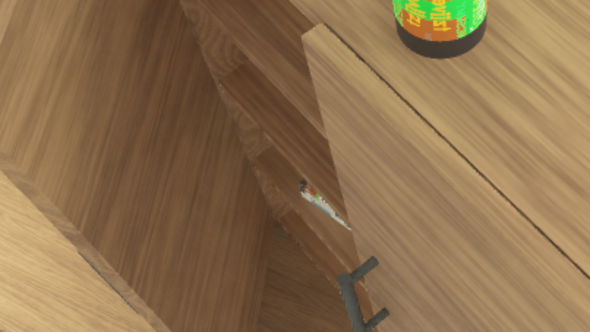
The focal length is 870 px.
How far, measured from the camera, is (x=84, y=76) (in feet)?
1.93

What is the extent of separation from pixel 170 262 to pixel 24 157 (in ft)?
0.83

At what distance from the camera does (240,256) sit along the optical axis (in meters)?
0.96

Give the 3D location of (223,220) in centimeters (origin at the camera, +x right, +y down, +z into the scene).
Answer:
(-7.1, 5.5, 89.5)

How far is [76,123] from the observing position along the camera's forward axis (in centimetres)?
58.1

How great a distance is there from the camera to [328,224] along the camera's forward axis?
2.992 feet

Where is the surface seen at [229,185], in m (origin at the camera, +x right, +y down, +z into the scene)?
(-0.066, 0.020, 0.908)

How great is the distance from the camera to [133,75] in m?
0.66

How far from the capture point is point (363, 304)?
102.1 cm

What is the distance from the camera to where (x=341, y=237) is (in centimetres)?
90.2

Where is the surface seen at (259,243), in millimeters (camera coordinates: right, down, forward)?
(-41, 92, 1040)

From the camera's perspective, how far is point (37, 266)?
1.14m

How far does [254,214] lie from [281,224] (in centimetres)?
9.3

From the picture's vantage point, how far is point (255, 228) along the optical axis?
101.7cm
